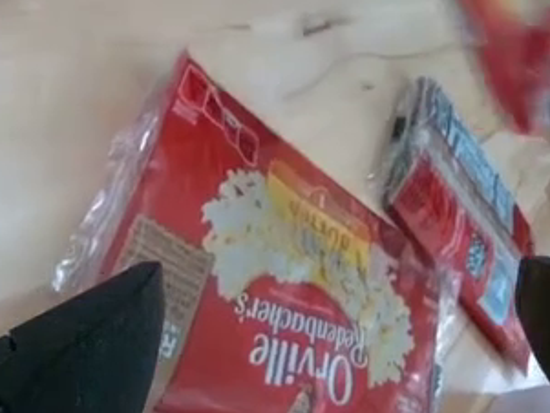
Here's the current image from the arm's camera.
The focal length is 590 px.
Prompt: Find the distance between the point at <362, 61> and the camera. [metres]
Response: about 0.322 metres

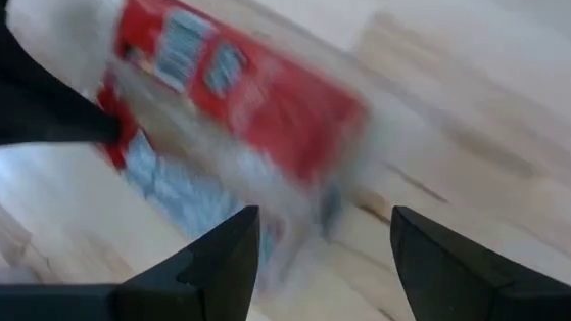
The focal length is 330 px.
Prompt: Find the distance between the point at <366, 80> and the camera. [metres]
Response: about 0.157 metres

